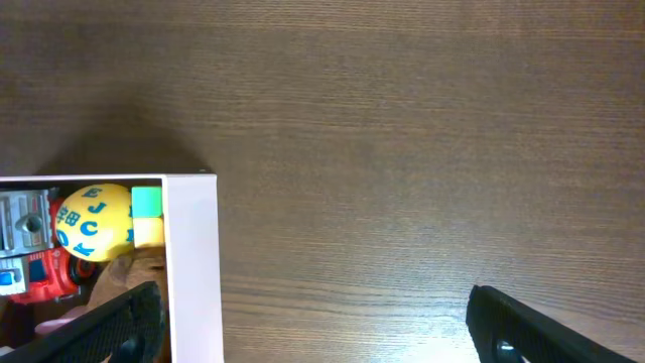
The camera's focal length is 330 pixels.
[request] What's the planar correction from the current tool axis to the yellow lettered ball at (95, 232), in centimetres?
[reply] Move the gripper 17.2 cm left and 6.8 cm down.
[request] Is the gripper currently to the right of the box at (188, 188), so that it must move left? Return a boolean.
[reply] True
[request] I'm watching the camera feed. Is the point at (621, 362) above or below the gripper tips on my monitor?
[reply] The point at (621, 362) appears below the gripper tips in the shot.
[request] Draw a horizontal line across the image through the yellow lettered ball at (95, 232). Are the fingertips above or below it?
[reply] The fingertips appear below the yellow lettered ball at (95, 232) in the image.
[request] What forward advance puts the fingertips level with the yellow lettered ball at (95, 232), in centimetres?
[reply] Estimated 13.5 cm.
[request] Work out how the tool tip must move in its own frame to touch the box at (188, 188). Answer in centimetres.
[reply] In the gripper's frame, the offset from the fingertips to the box at (188, 188) is 9.9 cm left, 3.6 cm down and 14.8 cm forward.
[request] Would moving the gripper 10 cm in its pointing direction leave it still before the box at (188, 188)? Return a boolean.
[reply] True
